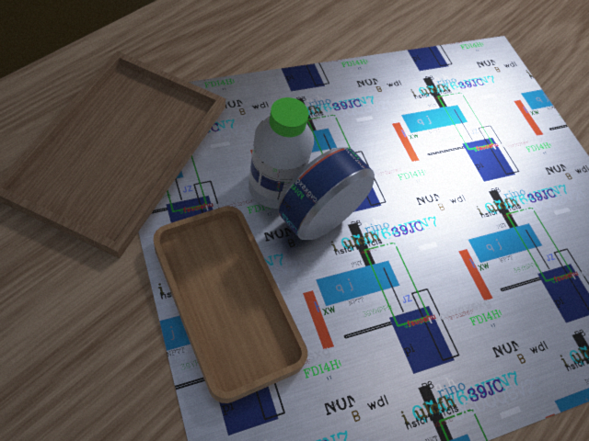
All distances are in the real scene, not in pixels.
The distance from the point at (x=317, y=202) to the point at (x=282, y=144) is 6 centimeters.
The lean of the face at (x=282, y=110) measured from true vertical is 90 deg.
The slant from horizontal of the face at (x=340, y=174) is 4 deg.
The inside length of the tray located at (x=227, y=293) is 15 centimeters.
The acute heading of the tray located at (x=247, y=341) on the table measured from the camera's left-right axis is 65 deg.
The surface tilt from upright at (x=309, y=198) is 43 deg.
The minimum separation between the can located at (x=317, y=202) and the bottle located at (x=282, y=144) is 1 centimeter.
